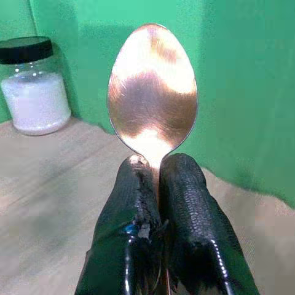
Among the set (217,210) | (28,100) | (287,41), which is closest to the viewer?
(217,210)

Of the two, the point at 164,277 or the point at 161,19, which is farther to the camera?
the point at 161,19

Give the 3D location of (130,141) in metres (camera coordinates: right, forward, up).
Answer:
(-0.008, 0.110, 0.003)

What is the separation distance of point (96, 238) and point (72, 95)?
424 millimetres

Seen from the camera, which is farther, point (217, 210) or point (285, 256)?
point (285, 256)

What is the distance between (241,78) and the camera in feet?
0.770

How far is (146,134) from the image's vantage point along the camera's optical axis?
109 millimetres

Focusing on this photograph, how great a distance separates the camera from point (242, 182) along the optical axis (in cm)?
28.7

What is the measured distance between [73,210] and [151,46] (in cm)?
23.5

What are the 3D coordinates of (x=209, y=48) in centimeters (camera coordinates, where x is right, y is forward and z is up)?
(6.0, 24.3, 9.7)

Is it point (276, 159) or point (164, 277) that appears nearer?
point (164, 277)

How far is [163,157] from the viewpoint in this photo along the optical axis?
0.347 ft

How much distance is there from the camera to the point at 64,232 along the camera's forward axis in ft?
0.871

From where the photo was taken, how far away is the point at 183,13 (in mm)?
244

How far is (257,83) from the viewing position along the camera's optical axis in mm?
227

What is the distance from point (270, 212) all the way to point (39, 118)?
372mm

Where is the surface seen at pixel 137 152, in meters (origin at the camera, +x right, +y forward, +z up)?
(-0.004, 0.109, -0.002)

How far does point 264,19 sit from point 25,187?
0.326m

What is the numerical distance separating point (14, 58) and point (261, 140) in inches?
13.94

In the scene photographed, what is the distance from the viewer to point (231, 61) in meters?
0.234

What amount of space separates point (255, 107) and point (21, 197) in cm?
29.2

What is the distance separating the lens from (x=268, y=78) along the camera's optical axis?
220 millimetres

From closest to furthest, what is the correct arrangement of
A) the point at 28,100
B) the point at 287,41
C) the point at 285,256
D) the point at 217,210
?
the point at 217,210
the point at 287,41
the point at 285,256
the point at 28,100
